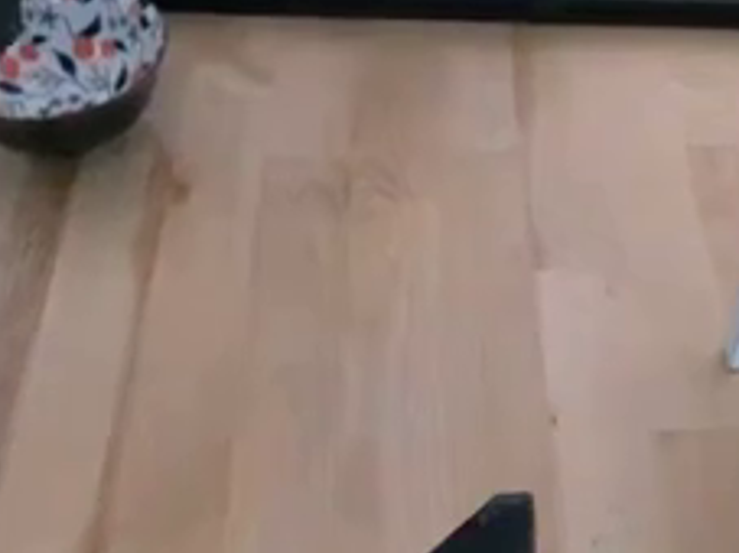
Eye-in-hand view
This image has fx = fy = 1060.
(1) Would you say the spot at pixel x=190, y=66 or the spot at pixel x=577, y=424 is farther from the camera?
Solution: the spot at pixel x=190, y=66
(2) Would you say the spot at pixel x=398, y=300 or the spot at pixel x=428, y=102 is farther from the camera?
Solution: the spot at pixel x=428, y=102
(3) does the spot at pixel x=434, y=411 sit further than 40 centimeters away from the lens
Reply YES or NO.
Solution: YES
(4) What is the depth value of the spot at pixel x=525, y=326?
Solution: about 51 centimeters
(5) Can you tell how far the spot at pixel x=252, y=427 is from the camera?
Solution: about 47 centimeters
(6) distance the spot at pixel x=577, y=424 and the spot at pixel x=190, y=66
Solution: about 32 centimeters
